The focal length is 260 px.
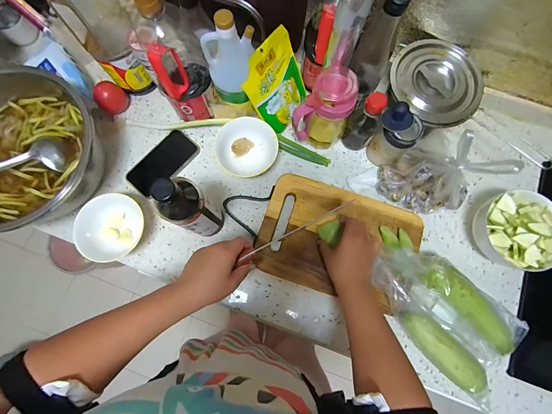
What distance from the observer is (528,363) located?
0.689 m

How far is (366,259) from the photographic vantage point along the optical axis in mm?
424

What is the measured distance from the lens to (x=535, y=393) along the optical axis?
479 millimetres

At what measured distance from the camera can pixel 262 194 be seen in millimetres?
546

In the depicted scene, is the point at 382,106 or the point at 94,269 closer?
the point at 382,106

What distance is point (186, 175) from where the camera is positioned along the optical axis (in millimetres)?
553

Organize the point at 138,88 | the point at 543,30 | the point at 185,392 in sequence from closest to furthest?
the point at 185,392, the point at 543,30, the point at 138,88

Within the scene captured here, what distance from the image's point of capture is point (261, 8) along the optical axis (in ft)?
1.548

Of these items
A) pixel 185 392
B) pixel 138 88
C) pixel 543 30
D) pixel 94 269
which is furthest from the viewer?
pixel 94 269

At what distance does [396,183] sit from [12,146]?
2.448 ft

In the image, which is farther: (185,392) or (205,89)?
(205,89)

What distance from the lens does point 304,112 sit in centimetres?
43.2

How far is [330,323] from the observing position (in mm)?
493

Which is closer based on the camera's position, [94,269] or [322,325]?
[322,325]

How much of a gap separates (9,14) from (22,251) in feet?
5.206

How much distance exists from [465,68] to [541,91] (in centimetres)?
19.1

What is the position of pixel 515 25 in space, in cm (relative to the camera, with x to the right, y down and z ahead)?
(40.4, -30.5, 44.3)

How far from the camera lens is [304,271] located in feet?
1.663

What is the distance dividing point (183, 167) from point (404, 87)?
0.463 meters

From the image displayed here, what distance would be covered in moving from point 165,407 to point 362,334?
0.809 ft

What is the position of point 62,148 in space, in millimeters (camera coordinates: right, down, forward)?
(-415, -114, 511)

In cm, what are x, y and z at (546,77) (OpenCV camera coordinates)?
(52.2, -24.9, 50.7)

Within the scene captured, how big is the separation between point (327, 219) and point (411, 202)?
174mm
